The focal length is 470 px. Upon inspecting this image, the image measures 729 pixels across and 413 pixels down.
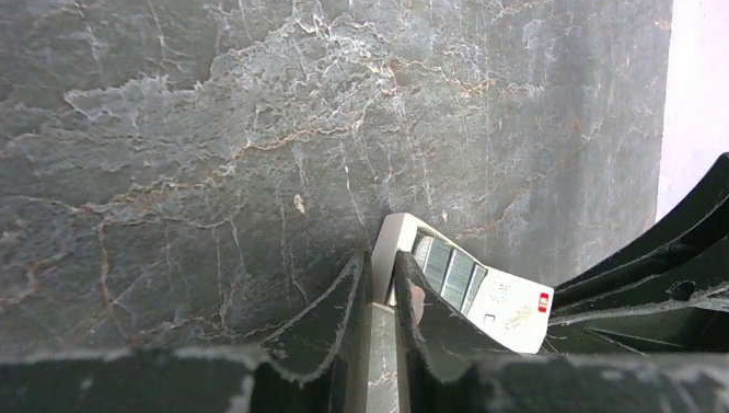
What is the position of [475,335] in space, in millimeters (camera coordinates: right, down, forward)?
(20, 23, 84)

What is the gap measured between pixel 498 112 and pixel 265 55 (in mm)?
124

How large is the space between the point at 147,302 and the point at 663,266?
19.5 cm

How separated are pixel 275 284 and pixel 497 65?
0.466 ft

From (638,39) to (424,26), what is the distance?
0.30 metres

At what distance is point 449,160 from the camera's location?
0.609ft

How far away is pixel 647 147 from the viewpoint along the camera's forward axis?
423 millimetres

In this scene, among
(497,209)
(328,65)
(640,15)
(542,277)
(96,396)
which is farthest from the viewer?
(640,15)

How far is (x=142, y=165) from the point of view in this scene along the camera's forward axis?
0.10m

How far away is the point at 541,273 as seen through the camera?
26.2cm

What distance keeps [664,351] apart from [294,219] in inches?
6.76

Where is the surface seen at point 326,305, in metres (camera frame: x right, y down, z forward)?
(-0.008, 0.021, 0.102)

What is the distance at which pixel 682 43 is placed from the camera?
48.1cm

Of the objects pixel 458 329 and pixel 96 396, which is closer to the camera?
pixel 96 396

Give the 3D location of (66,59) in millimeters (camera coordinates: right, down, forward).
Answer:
(-56, -27, 90)

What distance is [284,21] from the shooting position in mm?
124

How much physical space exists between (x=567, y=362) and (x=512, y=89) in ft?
0.67

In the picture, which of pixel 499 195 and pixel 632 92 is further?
pixel 632 92

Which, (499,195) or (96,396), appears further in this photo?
(499,195)

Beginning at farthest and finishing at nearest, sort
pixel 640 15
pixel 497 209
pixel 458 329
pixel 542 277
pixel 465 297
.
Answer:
1. pixel 640 15
2. pixel 542 277
3. pixel 497 209
4. pixel 465 297
5. pixel 458 329

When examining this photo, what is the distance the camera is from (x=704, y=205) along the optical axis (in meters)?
0.18

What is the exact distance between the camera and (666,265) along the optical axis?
0.19 metres

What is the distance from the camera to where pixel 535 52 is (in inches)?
9.22
